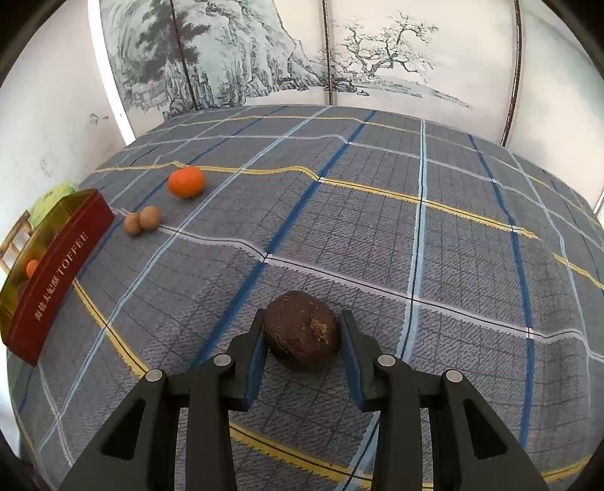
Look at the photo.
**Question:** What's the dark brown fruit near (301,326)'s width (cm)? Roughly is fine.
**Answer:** 4 centimeters

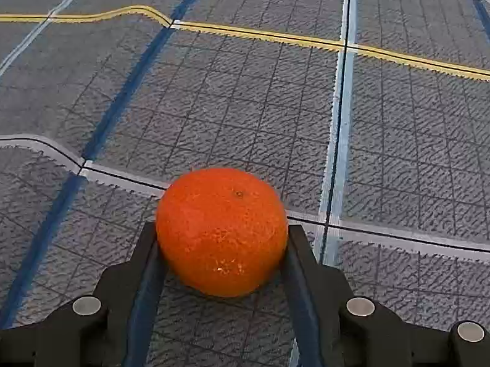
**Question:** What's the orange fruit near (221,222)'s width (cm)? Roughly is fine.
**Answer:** 4 centimeters

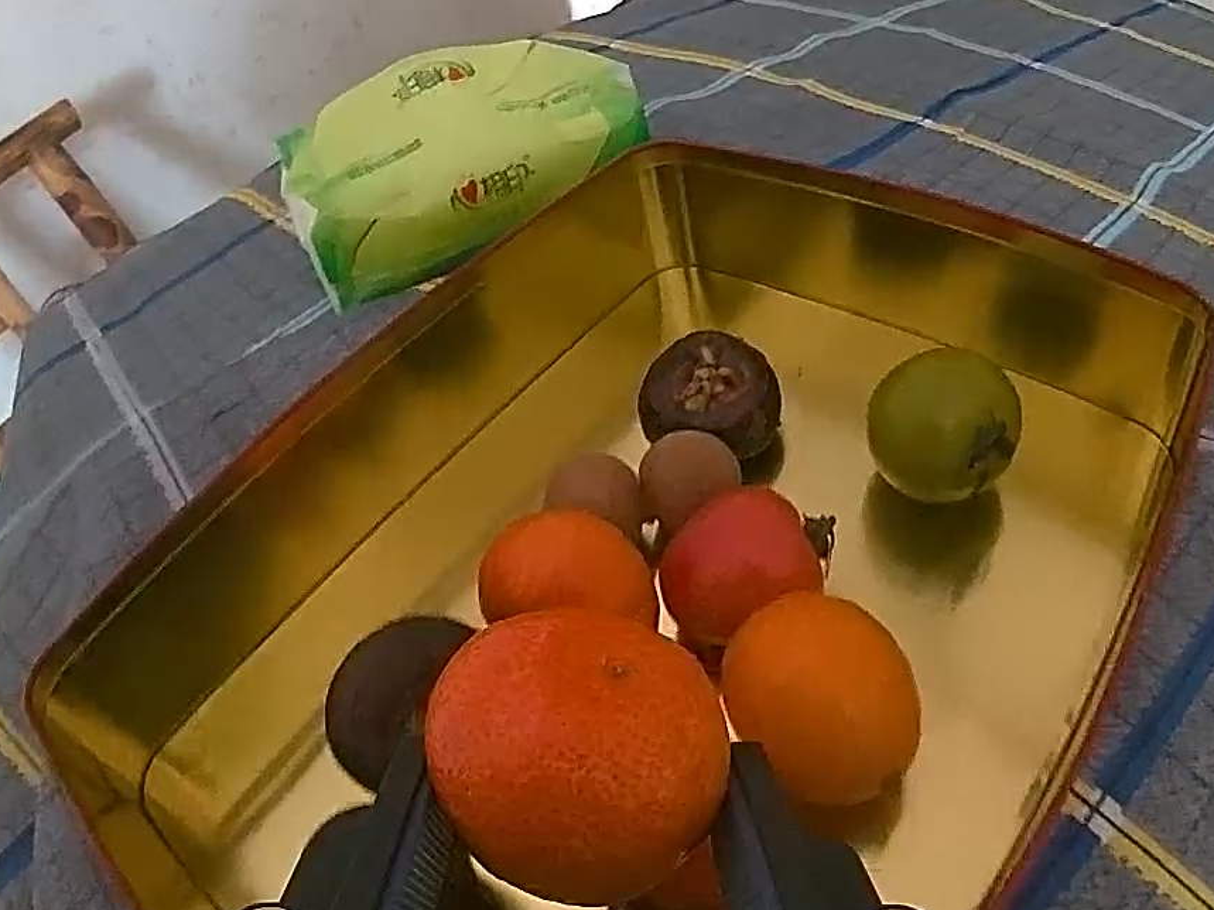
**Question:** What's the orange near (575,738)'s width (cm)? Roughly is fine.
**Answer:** 4 centimeters

